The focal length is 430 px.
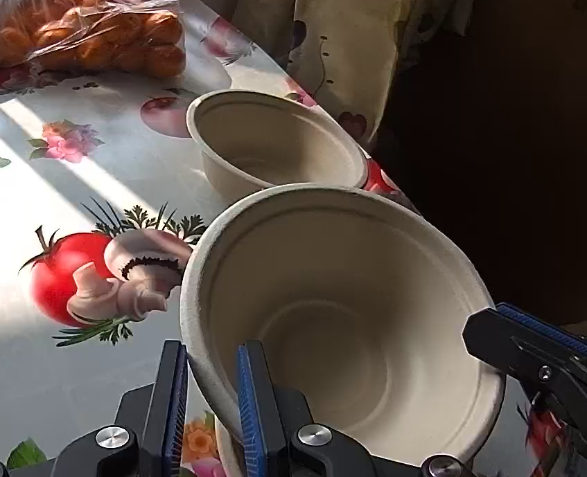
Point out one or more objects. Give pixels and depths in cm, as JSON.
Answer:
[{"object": "beige paper bowl", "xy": [349, 327], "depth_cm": 20.0}]

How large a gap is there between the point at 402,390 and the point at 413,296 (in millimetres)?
43

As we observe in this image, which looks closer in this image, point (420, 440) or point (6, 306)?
point (420, 440)

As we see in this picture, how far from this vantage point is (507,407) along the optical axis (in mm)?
269

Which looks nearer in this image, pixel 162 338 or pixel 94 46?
pixel 162 338

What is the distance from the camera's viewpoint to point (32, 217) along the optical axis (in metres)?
0.229

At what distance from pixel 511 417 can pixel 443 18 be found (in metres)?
0.875

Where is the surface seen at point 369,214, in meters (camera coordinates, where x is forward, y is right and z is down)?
(0.194, 0.035, -0.011)

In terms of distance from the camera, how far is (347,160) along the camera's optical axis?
313 millimetres

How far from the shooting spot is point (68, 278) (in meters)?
0.212

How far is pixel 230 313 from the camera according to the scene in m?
0.165

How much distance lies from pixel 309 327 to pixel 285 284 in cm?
2.4

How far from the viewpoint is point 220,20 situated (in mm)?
454

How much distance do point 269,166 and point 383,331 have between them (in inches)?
7.22

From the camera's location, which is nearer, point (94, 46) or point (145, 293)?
point (145, 293)

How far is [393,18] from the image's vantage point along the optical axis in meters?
0.507

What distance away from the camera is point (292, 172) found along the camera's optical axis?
0.340 meters

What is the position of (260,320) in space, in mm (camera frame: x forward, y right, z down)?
(181, -14, 36)
